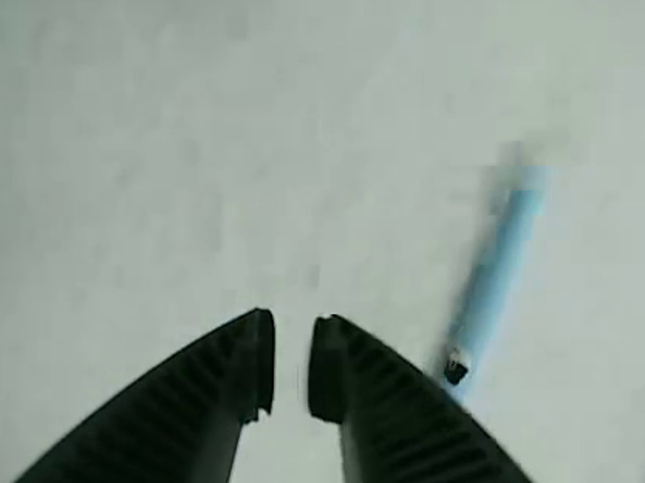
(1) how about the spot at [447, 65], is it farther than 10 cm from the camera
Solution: Yes
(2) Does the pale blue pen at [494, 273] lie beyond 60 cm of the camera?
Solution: No
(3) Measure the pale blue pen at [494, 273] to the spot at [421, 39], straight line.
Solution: Roughly 9.0 cm
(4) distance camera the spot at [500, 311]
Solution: Roughly 26.7 cm
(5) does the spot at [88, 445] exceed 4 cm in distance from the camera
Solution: Yes
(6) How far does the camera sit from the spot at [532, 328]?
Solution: Roughly 27.1 cm
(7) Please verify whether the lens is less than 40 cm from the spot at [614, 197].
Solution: Yes
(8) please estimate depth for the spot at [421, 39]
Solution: Roughly 24.7 cm
